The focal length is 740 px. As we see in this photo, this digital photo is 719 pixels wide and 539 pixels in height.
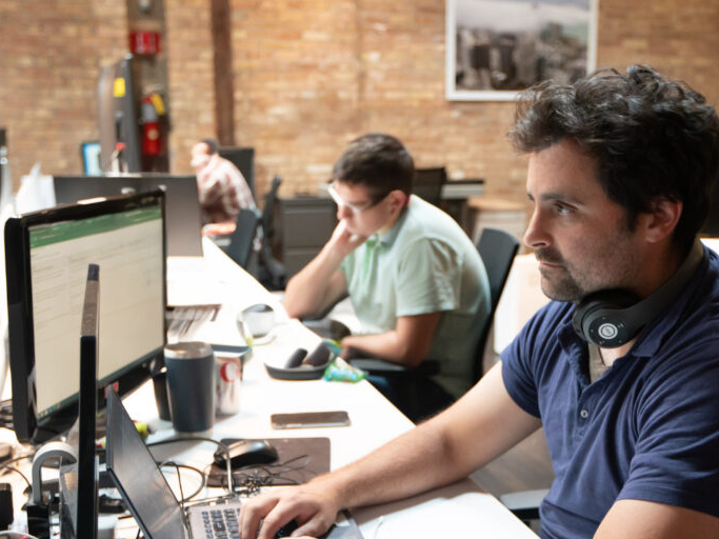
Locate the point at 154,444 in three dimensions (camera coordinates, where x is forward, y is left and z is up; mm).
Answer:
(1428, 395, -337)

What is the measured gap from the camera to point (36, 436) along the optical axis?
120 cm

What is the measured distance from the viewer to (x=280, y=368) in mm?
1807

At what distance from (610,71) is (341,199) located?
4.20 ft

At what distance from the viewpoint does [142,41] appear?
230 inches

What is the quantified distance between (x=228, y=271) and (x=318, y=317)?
0.55 metres

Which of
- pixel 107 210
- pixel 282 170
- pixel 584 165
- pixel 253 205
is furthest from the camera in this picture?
pixel 282 170

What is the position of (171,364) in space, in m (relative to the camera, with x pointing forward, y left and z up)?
(1.46, 0.37, -0.19)

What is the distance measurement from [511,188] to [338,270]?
4.29 meters

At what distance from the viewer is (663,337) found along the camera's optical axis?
3.41 ft

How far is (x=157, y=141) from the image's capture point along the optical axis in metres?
5.85

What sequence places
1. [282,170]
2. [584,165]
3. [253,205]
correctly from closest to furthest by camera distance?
[584,165] < [253,205] < [282,170]

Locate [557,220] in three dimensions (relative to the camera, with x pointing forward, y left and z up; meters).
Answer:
(1.11, -0.30, 0.07)

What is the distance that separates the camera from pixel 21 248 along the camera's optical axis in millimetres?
1136

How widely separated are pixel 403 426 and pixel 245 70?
4.83 meters

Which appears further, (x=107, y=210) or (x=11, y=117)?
(x=11, y=117)

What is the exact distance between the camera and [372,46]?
6.08 meters

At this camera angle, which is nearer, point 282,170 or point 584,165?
point 584,165

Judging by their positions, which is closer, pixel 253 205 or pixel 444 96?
pixel 253 205

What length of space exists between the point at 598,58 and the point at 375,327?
5.06 m

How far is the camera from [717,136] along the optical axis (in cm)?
107

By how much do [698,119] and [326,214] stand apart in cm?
480

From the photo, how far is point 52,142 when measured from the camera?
597 centimetres
